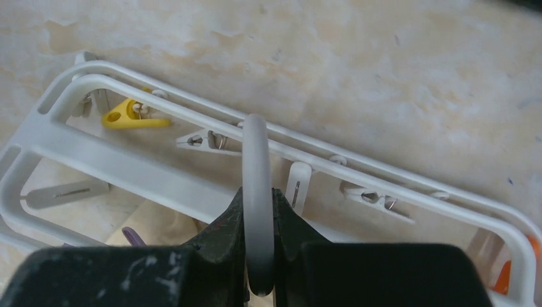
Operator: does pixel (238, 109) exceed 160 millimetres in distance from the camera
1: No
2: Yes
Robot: 2
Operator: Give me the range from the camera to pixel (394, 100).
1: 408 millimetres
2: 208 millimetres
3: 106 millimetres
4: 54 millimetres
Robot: 2
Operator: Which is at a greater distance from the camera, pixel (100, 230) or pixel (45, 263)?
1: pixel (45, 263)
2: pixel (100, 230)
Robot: 2
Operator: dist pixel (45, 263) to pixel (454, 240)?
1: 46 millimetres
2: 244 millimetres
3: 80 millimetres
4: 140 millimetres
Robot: 2
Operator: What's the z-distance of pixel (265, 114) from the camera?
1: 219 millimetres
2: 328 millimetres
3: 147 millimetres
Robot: 1
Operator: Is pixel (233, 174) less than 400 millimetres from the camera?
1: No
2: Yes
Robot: 2
